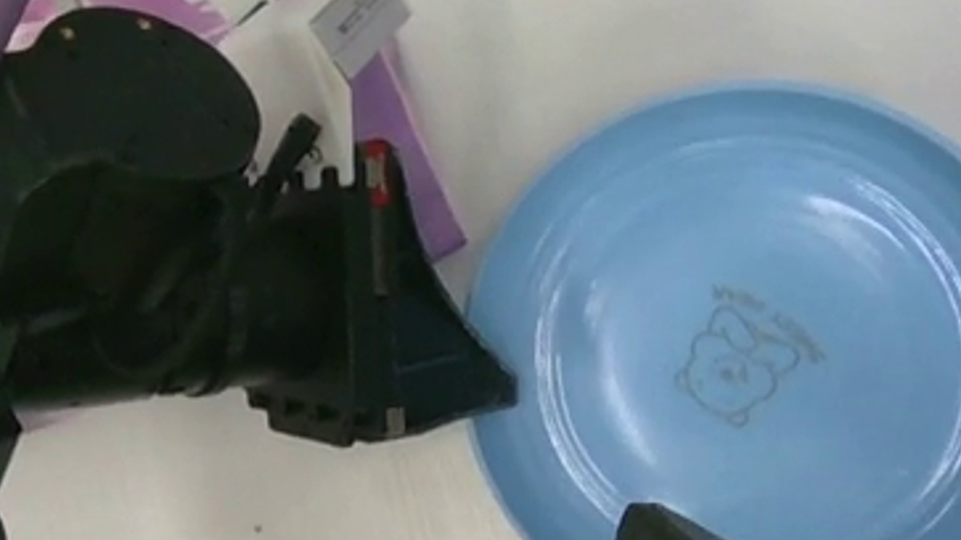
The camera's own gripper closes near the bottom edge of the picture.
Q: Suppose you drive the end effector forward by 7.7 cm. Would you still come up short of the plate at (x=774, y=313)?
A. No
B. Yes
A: B. Yes
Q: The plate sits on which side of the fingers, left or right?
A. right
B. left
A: A. right
